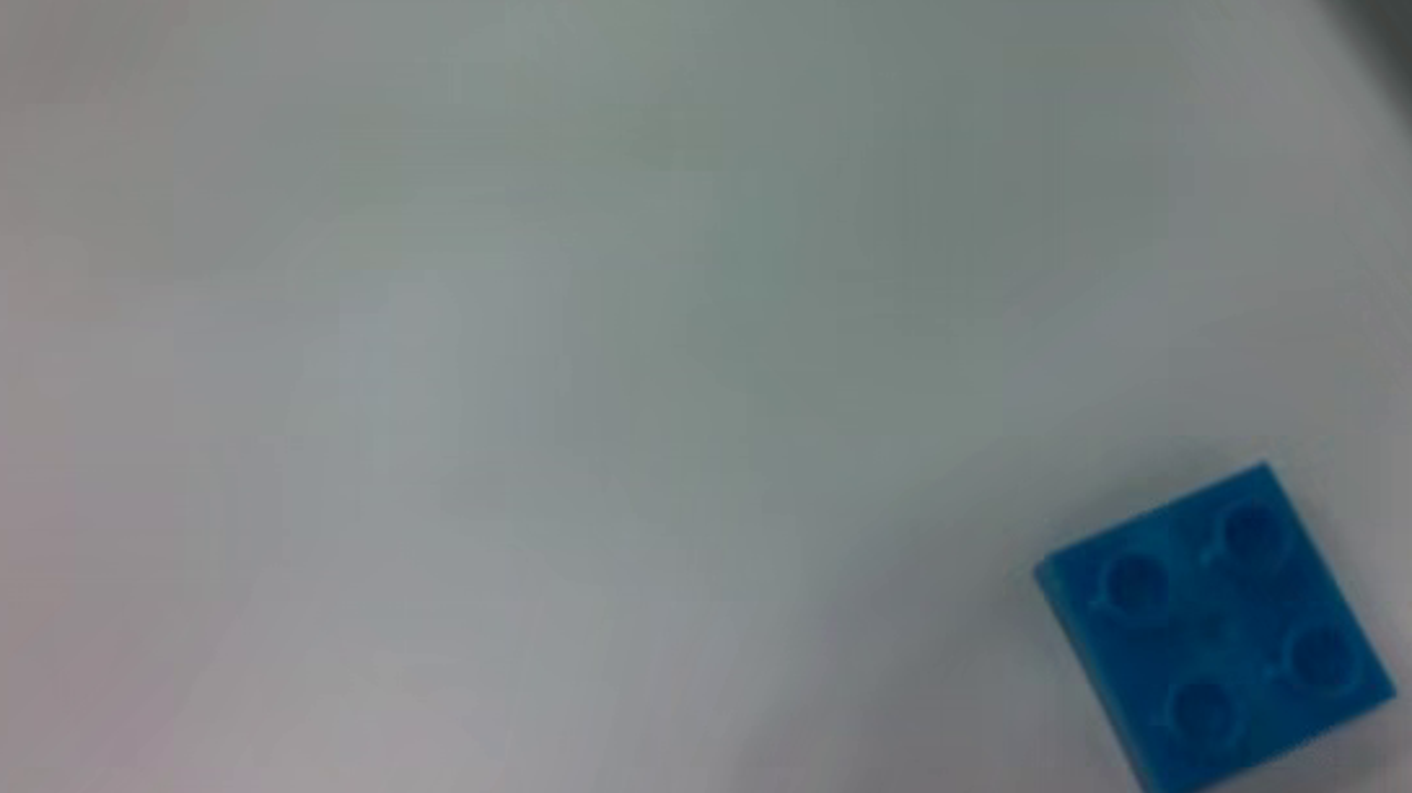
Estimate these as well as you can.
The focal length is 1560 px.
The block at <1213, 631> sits 19.3cm from the camera.
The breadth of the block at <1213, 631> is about 3.3cm.
